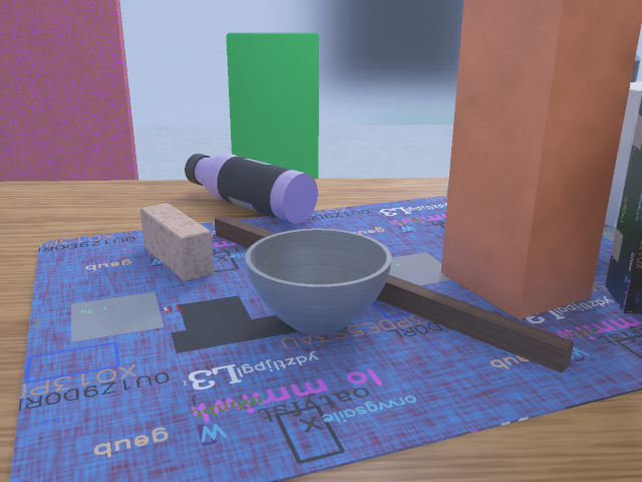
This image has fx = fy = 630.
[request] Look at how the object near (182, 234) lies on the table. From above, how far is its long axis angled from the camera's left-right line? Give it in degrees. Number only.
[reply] 55
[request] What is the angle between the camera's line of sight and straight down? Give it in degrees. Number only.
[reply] 68
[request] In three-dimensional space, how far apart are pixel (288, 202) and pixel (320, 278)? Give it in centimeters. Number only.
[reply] 13.6
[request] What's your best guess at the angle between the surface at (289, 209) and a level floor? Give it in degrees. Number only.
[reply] 89
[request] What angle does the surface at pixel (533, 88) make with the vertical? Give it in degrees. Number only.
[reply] 0
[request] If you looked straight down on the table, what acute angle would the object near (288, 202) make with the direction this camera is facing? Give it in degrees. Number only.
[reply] 49
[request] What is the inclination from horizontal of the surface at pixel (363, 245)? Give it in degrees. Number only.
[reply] 82
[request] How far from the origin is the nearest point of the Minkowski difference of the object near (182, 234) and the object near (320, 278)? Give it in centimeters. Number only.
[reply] 5.9
